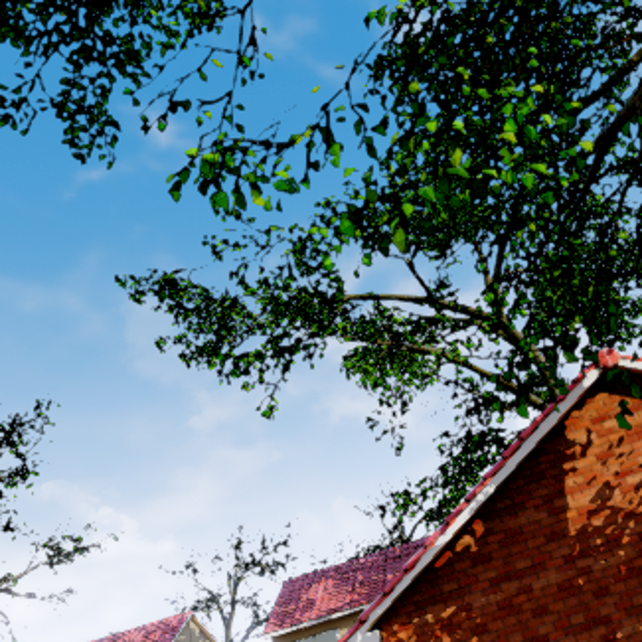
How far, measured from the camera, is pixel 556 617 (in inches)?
362

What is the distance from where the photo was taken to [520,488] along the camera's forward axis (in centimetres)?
1017

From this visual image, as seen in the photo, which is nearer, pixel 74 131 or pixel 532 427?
pixel 74 131

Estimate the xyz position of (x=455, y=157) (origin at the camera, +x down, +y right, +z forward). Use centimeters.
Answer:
(-144, 122, 552)

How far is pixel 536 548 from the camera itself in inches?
382

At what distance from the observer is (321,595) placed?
3883cm

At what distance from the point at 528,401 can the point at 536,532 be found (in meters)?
23.7

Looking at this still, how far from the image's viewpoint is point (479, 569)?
984 centimetres

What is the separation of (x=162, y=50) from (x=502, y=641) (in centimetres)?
1195

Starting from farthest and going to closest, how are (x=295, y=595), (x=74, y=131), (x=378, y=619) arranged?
(x=295, y=595)
(x=378, y=619)
(x=74, y=131)

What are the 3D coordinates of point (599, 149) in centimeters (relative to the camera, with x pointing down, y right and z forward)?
(-395, 645, 1385)

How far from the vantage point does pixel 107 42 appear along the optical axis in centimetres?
851

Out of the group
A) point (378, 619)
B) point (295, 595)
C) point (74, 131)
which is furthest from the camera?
point (295, 595)

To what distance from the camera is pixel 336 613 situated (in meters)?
36.0

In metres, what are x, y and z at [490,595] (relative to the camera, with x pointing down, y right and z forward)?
(4.40, 2.74, 9.62)

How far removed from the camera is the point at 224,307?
4035cm

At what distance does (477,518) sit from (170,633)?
37393 millimetres

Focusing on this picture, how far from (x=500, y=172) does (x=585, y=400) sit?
527 cm

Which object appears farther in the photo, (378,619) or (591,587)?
(378,619)

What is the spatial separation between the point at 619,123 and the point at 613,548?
890 centimetres

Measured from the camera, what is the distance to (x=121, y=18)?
8.39 metres

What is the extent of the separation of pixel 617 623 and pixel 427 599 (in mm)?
2954

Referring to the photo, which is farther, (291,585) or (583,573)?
(291,585)
